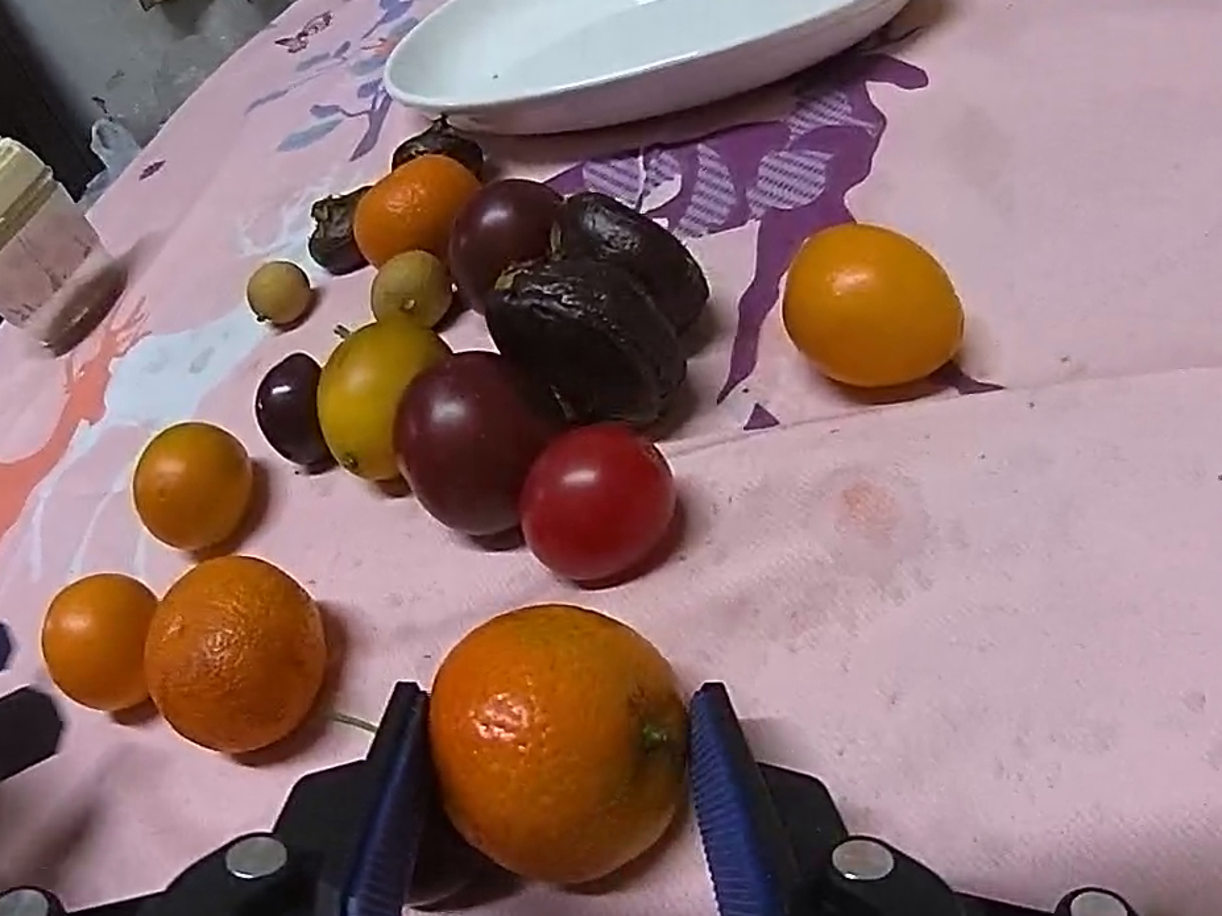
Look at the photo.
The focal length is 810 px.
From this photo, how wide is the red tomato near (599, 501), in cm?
My estimate is 3.1 cm.
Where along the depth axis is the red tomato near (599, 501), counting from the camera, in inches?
I'd estimate 5.9 in.
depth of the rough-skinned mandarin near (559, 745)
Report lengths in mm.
I'd estimate 105 mm.
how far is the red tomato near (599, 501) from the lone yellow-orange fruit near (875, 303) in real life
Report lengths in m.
0.068 m
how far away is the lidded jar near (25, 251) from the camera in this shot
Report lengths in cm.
I'd say 35.8 cm.
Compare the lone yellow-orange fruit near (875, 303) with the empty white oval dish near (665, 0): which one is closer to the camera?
The lone yellow-orange fruit.
